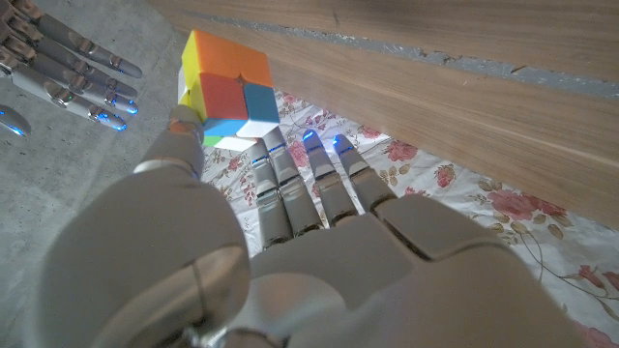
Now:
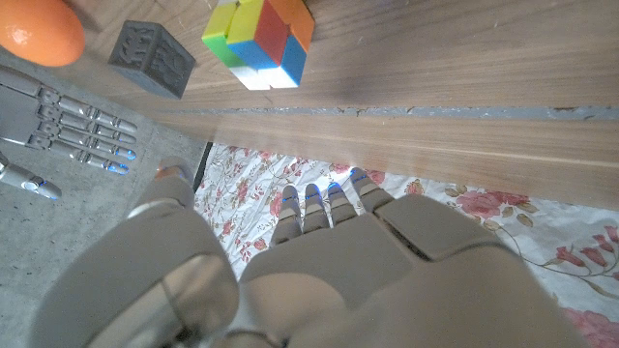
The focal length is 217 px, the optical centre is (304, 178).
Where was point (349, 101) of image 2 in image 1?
[442, 42]
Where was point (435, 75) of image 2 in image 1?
[600, 20]
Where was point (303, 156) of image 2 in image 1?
[331, 109]
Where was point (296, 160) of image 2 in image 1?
[322, 113]
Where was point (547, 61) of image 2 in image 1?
out of view
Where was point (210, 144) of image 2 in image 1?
hidden
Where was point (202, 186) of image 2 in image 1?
hidden
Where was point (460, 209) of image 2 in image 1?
[488, 205]
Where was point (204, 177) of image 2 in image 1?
hidden
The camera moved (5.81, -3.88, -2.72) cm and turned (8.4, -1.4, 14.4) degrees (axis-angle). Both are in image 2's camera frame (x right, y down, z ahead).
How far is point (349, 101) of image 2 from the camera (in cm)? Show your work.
In image 1: (442, 42)
Lens distortion: small, but non-square pixels can throw off triangulation
Depth by eye: about 25.8 cm
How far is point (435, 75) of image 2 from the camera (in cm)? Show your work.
In image 1: (600, 20)
Lens distortion: small, but non-square pixels can throw off triangulation
Depth by eye: about 17.7 cm
